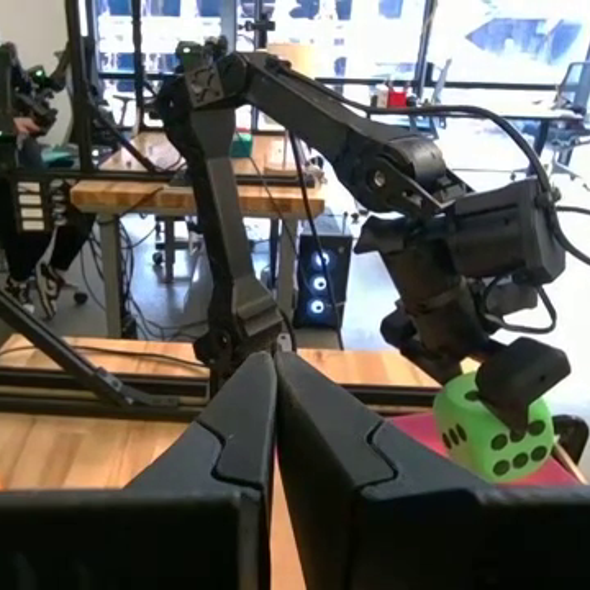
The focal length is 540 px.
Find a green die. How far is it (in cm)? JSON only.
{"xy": [500, 453], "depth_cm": 42.5}
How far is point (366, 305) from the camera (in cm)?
275.8
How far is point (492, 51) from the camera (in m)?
4.073
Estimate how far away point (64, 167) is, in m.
1.759
